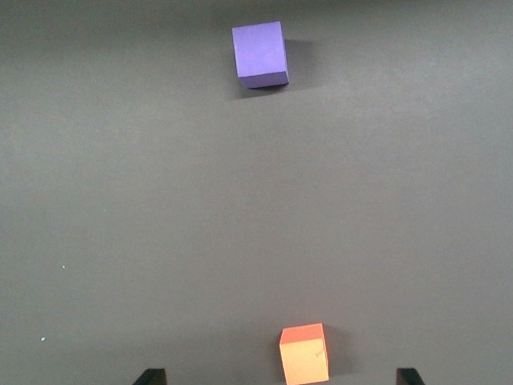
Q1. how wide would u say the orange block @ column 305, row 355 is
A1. Probably around 64 mm.

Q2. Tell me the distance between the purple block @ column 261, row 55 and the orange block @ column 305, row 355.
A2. Approximately 401 mm.

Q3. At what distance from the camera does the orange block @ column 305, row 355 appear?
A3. I'd say 546 mm.

